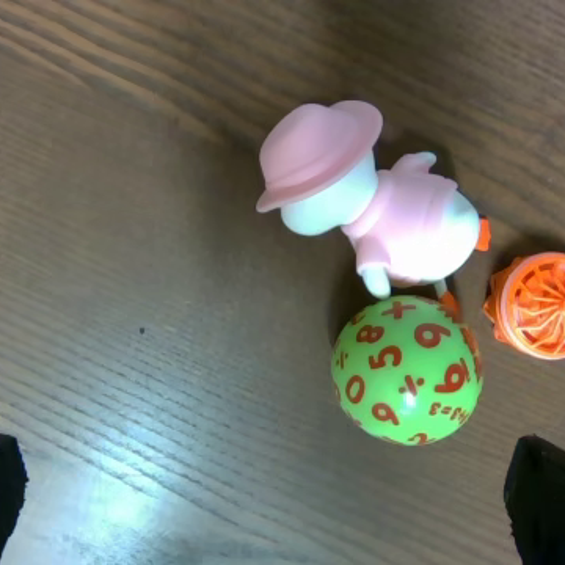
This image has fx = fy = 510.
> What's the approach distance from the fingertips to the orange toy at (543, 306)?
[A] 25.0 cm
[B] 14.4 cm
[B] 14.4 cm
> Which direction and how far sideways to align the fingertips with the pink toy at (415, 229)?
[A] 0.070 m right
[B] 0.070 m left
[A] 0.070 m right
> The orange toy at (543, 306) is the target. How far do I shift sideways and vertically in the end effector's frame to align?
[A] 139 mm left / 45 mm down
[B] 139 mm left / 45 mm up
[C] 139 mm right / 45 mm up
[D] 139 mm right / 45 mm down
[D] 139 mm right / 45 mm down
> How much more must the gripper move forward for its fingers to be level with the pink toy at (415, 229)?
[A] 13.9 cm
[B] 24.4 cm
[A] 13.9 cm
